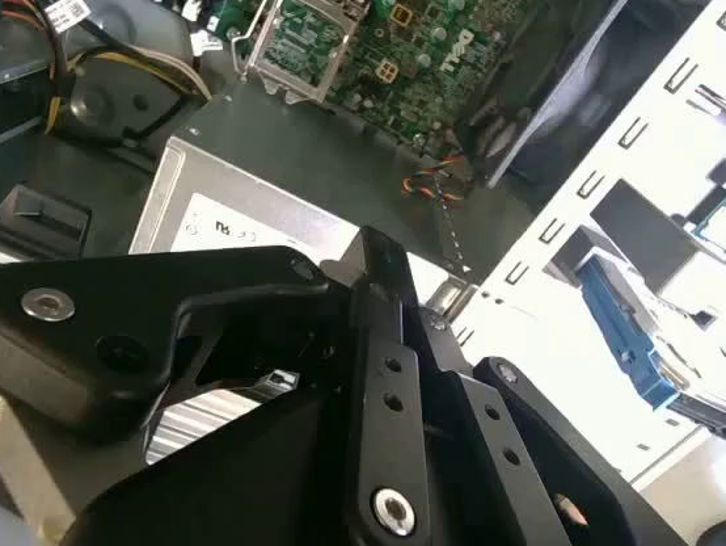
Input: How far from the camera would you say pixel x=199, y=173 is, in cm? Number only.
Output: 20.7
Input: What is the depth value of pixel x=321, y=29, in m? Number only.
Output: 0.308
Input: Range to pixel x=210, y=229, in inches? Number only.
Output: 8.6
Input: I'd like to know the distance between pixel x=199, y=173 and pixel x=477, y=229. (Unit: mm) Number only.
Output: 132
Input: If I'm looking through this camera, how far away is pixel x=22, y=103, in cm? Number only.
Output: 27.3
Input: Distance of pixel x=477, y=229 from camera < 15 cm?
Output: No.
